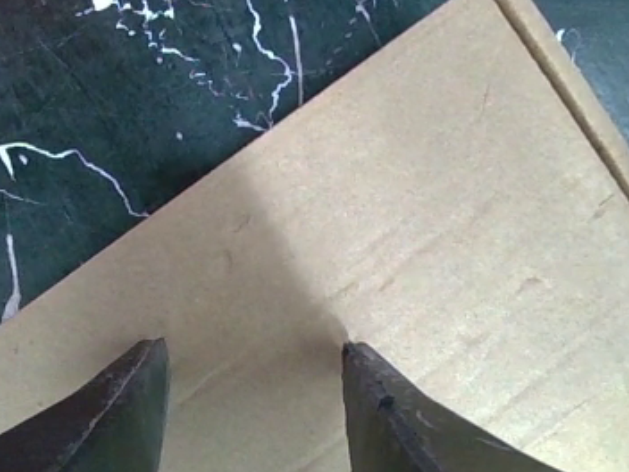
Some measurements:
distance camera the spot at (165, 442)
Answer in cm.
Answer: Looks like 14.8 centimetres.
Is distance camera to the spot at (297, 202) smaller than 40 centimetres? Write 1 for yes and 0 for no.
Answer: 1
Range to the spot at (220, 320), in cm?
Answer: Approximately 14.9 centimetres.
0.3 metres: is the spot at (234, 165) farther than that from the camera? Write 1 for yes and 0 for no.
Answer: 0
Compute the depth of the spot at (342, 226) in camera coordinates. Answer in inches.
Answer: 6.0 inches.
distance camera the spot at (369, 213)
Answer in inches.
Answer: The camera is 6.0 inches from the spot at (369, 213).
